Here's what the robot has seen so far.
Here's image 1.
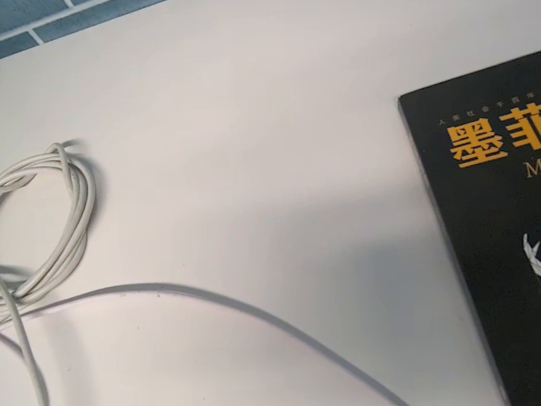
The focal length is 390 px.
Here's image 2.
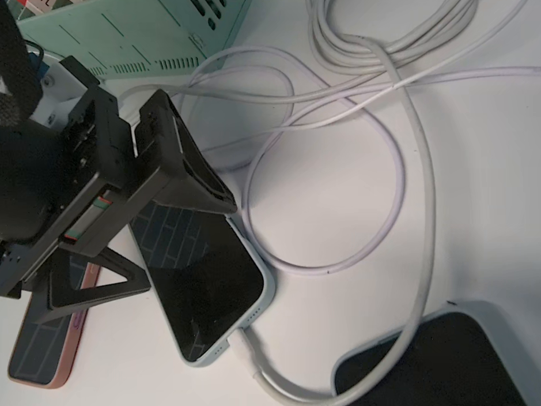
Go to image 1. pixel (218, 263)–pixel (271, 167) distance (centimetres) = 7
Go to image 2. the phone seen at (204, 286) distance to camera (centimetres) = 25
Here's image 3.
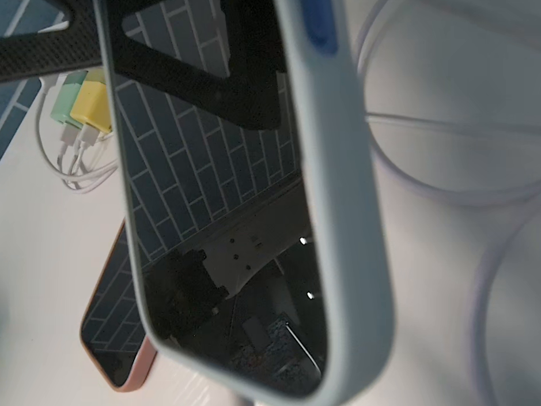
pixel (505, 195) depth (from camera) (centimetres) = 14
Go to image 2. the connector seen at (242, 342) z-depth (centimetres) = 22
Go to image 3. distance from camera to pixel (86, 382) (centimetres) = 25
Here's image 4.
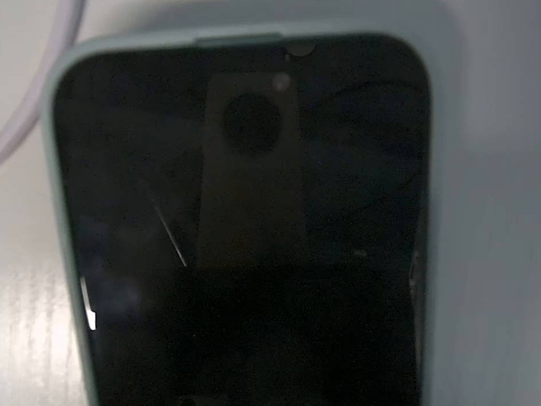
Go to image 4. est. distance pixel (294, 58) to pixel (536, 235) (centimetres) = 7
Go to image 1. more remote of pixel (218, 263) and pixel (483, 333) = pixel (218, 263)
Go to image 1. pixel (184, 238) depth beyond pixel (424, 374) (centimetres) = 7
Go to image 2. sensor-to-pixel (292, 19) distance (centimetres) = 33
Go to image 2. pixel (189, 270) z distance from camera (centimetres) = 26
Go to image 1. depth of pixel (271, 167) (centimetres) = 28
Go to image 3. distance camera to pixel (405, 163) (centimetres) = 16
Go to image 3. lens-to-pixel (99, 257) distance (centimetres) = 28
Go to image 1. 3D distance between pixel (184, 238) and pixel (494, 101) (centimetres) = 22
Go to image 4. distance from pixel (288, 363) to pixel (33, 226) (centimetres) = 6
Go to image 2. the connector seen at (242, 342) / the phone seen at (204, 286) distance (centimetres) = 5
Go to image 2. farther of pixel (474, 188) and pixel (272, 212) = pixel (272, 212)
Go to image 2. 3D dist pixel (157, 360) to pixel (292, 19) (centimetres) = 27
